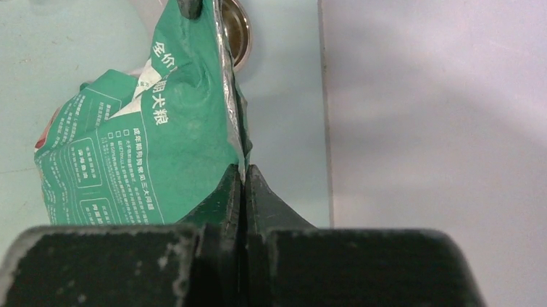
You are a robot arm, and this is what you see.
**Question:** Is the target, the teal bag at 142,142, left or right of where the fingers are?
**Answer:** Left.

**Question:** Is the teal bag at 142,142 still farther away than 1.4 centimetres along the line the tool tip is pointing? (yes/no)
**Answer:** Yes.

